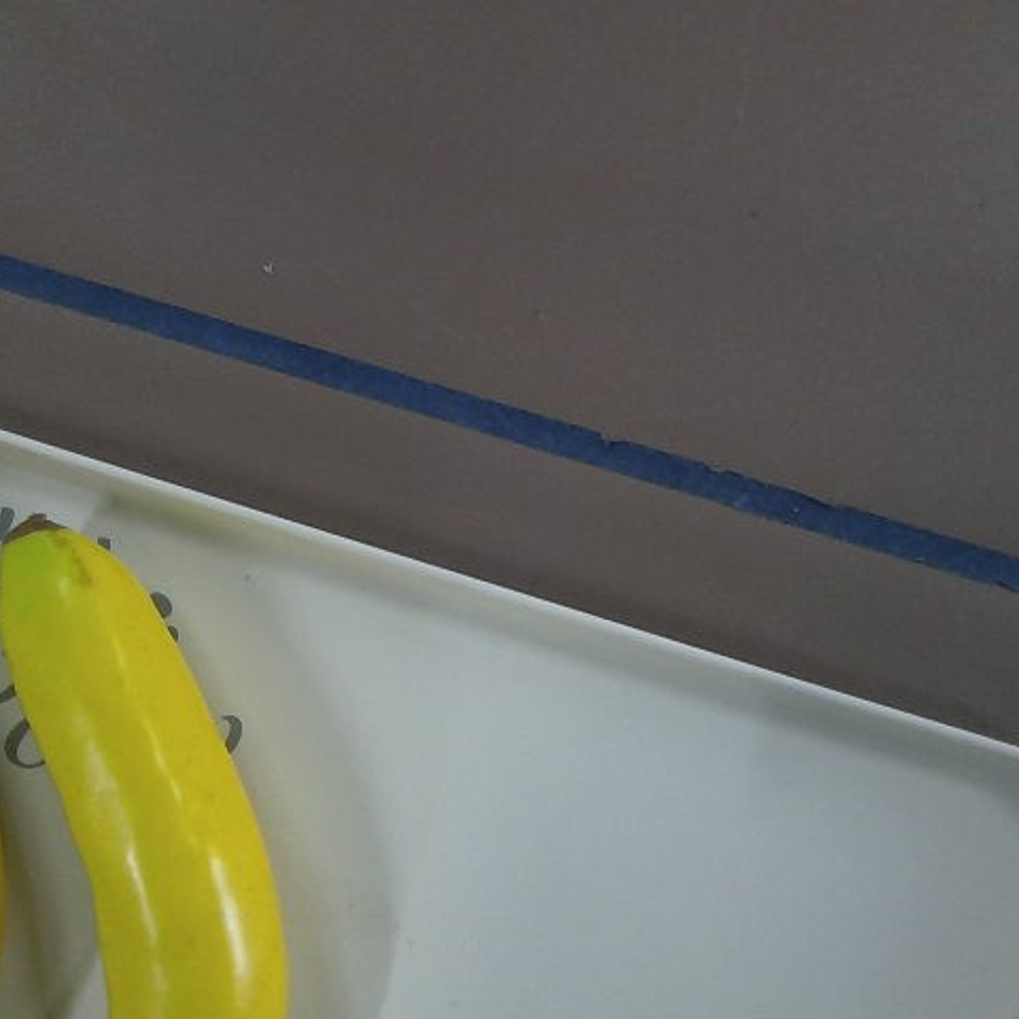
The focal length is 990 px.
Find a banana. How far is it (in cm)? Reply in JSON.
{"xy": [162, 818], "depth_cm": 23.4}
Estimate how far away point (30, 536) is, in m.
0.25
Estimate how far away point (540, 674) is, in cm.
27.4
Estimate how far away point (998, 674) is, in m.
0.28
